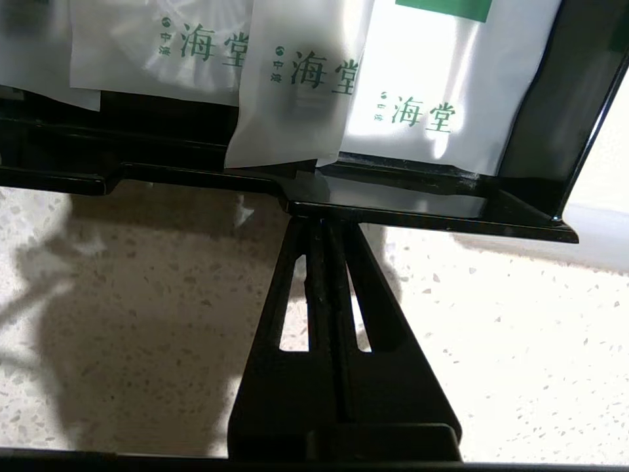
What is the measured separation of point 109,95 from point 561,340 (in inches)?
8.76

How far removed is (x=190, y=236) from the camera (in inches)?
6.18

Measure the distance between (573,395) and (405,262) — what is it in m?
0.133

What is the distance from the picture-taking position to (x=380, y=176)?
0.141 meters

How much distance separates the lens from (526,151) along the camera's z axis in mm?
149

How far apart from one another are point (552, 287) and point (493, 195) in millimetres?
80

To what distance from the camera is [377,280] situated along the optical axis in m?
0.107

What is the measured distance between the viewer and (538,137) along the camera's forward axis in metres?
0.145

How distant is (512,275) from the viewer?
193mm

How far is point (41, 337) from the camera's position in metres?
0.159

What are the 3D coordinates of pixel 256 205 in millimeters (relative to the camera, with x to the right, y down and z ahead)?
(-22, -11, 157)

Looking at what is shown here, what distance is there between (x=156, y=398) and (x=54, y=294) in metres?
0.063

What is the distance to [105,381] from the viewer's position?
17.3 centimetres

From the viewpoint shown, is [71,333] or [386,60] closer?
[386,60]

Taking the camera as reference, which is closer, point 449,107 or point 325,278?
point 325,278

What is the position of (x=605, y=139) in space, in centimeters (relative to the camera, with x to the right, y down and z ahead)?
(11.3, -3.8, 17.3)

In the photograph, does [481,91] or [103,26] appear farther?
[481,91]
